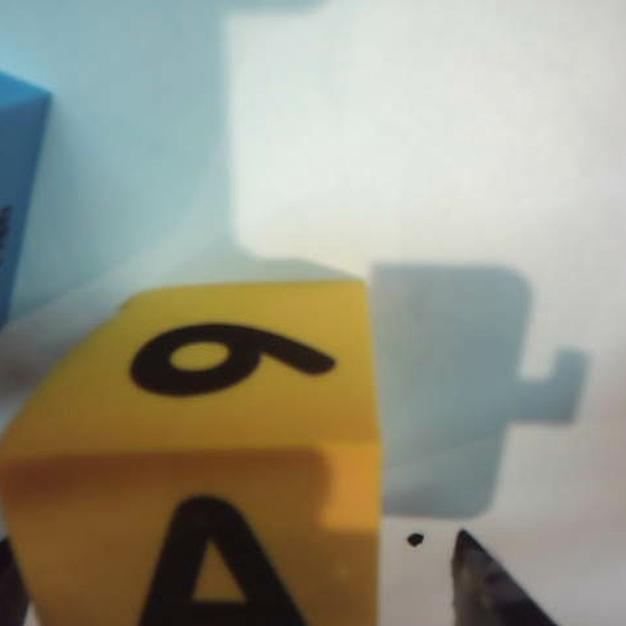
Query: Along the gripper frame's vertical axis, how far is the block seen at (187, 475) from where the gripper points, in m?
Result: up by 0.026
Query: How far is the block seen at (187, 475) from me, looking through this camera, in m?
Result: 0.074
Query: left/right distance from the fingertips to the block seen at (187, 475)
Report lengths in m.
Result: left by 0.005
